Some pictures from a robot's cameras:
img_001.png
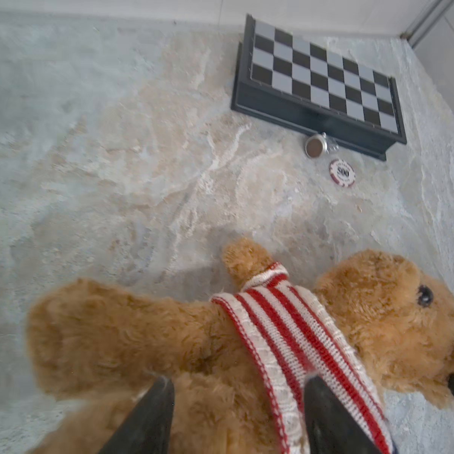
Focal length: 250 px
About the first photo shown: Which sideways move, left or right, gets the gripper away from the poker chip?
Left.
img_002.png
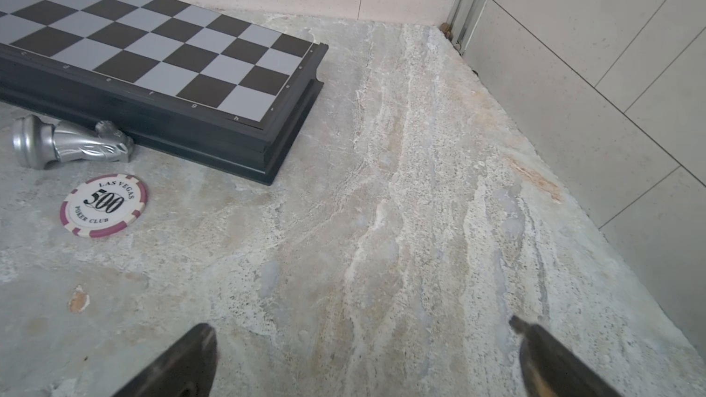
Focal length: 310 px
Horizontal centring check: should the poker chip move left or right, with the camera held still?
Right.
